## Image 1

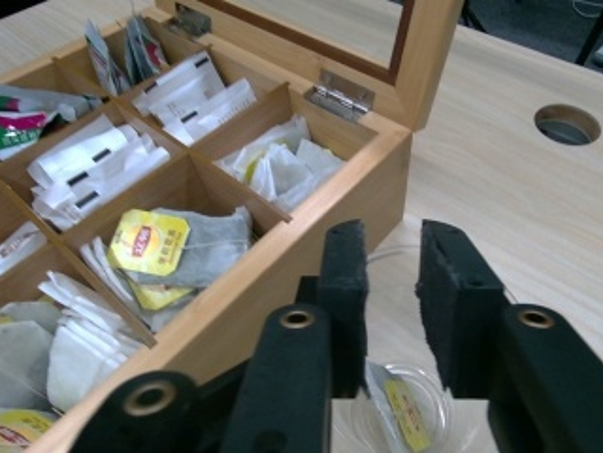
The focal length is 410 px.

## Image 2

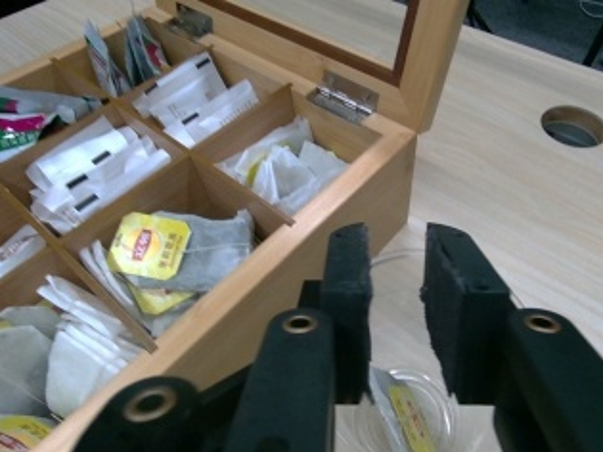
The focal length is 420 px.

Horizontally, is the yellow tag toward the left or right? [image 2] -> left
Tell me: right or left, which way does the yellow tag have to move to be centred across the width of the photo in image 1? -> right
